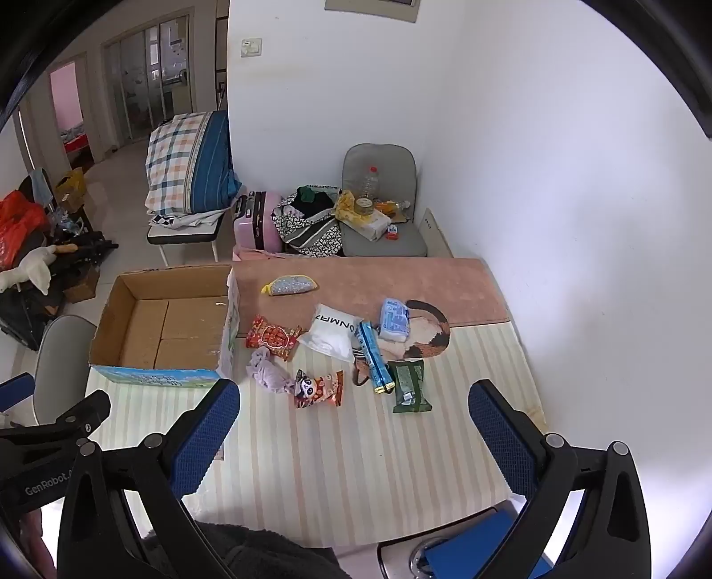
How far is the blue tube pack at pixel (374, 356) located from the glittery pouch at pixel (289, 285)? 0.262 meters.
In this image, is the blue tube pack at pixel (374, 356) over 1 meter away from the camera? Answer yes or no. No.
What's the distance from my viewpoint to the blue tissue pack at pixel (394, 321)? 0.633 meters.
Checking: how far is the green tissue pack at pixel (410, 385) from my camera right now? 0.539 meters.
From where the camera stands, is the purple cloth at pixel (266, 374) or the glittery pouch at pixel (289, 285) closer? The purple cloth.
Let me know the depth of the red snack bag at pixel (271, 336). 0.569 meters.
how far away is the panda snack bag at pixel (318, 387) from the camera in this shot 0.509 meters.
